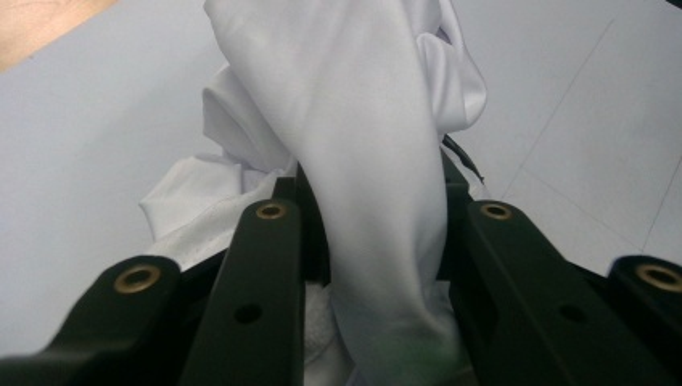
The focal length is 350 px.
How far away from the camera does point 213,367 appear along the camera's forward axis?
4.6 cm

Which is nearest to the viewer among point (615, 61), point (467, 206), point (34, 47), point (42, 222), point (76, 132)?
point (467, 206)

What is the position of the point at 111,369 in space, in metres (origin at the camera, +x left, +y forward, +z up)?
(0.031, 0.046, -0.023)

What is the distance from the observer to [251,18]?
92 mm

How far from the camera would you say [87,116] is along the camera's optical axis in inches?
8.62

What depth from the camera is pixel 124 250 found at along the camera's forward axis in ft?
0.632

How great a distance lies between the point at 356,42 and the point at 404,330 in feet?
0.231

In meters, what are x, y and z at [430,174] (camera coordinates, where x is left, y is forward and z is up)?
(-0.020, 0.080, 0.004)

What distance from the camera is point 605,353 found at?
0.048 m

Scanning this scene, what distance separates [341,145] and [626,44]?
1.113ft

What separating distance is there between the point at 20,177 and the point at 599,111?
1.285 feet

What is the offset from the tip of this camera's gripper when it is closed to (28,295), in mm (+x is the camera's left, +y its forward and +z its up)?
(167, 72, -58)

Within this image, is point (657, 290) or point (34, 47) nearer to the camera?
point (657, 290)

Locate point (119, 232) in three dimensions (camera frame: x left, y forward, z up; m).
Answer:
(0.125, 0.196, -0.022)

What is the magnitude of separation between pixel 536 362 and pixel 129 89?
0.862 ft

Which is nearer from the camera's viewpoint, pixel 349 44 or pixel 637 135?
pixel 349 44

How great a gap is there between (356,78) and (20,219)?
0.216m

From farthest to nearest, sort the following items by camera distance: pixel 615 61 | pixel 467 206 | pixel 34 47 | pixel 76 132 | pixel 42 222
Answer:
1. pixel 615 61
2. pixel 34 47
3. pixel 76 132
4. pixel 42 222
5. pixel 467 206

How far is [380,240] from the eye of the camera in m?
0.079

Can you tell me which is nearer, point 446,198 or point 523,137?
point 446,198

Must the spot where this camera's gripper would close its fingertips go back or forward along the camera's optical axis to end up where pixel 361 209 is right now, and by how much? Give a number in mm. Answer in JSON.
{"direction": "back", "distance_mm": 28}

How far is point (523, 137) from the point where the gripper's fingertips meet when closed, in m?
0.191

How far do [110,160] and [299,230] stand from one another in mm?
191

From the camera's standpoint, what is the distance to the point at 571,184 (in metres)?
0.239

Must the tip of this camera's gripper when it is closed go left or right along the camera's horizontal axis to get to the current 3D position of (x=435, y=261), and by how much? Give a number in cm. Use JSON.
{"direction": "right", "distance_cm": 1.8}

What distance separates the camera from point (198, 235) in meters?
0.105

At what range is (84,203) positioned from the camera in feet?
0.654
